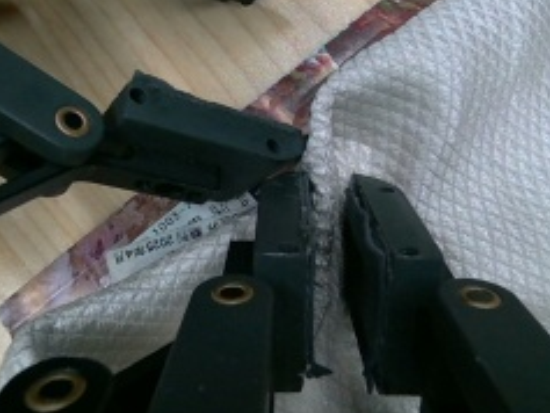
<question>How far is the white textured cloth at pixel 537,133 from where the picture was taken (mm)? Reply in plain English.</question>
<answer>From the viewpoint of this photo, the white textured cloth at pixel 537,133 is 100 mm away.</answer>
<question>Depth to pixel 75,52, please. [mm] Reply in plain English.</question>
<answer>Pixel 75,52 lies at roughly 142 mm from the camera.</answer>
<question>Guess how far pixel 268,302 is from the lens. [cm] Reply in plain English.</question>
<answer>In this image, the depth of pixel 268,302 is roughly 6.5 cm.</answer>
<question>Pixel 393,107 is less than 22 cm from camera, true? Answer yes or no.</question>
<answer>Yes</answer>
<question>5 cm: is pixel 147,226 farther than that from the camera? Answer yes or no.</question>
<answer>Yes</answer>
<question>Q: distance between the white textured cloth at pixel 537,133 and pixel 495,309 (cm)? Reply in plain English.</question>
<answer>The vector from the white textured cloth at pixel 537,133 to pixel 495,309 has a length of 5.4 cm.</answer>
